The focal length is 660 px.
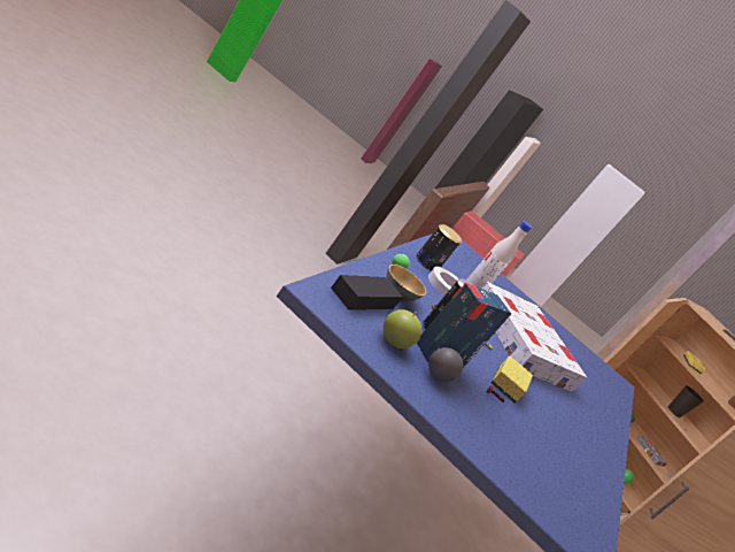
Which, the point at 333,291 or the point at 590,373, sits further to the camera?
the point at 590,373

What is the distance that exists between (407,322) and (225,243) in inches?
62.36

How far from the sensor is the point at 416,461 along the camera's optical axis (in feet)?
7.464

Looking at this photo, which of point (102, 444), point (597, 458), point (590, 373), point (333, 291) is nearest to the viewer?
point (333, 291)

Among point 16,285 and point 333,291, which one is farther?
point 16,285

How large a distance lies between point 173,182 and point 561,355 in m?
1.863

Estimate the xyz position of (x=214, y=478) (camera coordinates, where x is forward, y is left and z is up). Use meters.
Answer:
(1.689, 0.394, -0.521)

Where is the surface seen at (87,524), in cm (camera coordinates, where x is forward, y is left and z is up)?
(139.1, 59.2, -52.6)

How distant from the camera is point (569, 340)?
198.4 centimetres

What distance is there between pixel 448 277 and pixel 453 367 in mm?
524

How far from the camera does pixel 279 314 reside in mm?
2496

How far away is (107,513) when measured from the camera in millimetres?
1439

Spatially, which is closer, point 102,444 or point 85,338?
point 102,444

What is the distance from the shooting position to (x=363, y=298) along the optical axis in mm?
1296

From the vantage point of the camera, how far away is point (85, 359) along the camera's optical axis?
1747mm

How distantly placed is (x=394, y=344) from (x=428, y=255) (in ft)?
1.661

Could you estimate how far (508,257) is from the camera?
69.84 inches

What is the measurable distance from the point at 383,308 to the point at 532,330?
0.488m

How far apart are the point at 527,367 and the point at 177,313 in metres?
1.151

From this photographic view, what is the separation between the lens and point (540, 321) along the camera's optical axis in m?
1.772

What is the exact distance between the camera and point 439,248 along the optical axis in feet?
5.606

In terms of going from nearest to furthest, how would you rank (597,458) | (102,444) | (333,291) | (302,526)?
(333,291)
(597,458)
(102,444)
(302,526)

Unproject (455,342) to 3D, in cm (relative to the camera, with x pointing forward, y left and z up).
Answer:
(130.8, -17.5, -13.1)
